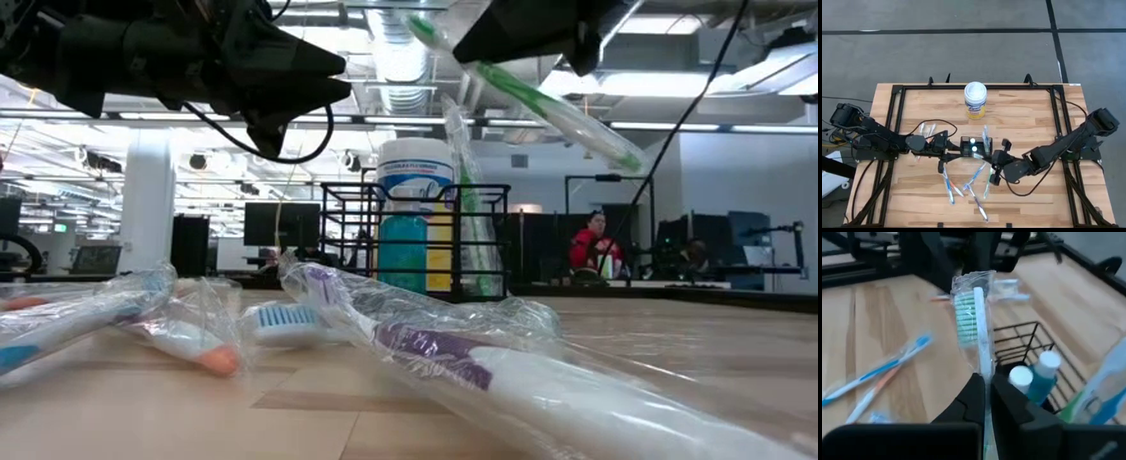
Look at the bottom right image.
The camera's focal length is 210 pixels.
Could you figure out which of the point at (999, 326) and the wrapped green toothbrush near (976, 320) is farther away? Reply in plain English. Of the two, the point at (999, 326) and the wrapped green toothbrush near (976, 320), the farther is the point at (999, 326).
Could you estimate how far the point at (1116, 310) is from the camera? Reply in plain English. By my estimate, the point at (1116, 310) is 454 millimeters from the camera.
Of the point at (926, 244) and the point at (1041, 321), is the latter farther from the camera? yes
